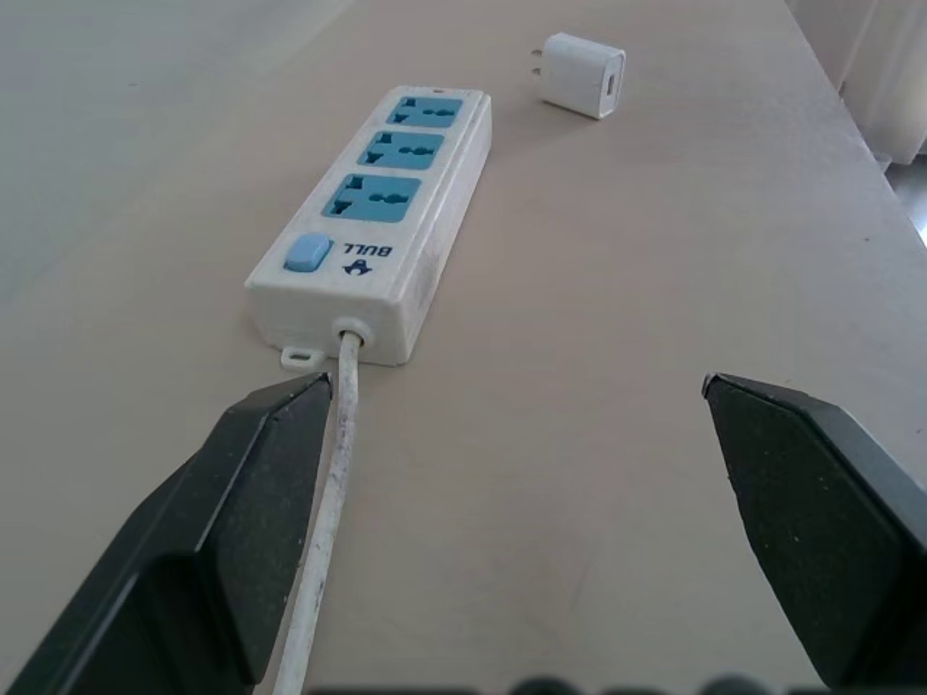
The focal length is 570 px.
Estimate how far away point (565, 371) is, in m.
0.199
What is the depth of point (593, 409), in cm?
18.7
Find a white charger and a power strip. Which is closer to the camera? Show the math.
White charger: at (581, 71), depth ≈ 32.9 cm
Power strip: at (355, 264), depth ≈ 19.5 cm
Depths: 19.5 < 32.9
Closer to the camera: power strip
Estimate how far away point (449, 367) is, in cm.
20.4
